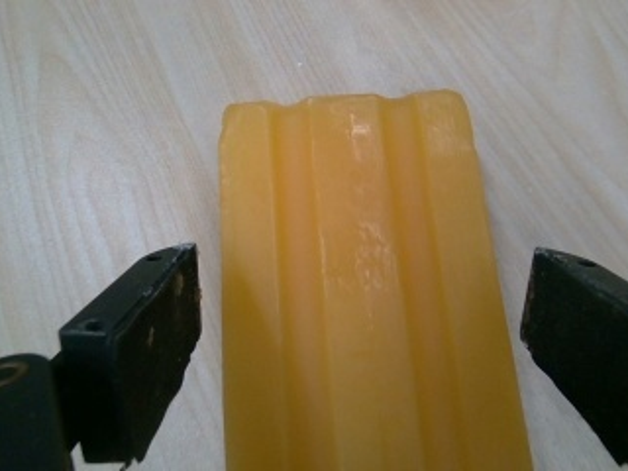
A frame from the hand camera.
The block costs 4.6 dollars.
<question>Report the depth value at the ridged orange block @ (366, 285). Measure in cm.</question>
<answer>11.3</answer>
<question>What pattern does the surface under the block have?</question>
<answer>The surface has a pale wood-grain pattern.</answer>
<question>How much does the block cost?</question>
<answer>The block costs 4.6 dollars.</answer>
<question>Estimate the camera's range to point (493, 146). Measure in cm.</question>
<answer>15.1</answer>
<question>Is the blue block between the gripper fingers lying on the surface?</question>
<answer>Yes, but it's yellow-orange, not blue.</answer>
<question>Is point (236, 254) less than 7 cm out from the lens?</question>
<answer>Nope.</answer>
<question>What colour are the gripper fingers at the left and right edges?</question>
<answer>The gripper fingers are black.</answer>
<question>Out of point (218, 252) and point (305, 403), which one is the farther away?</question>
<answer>point (218, 252)</answer>
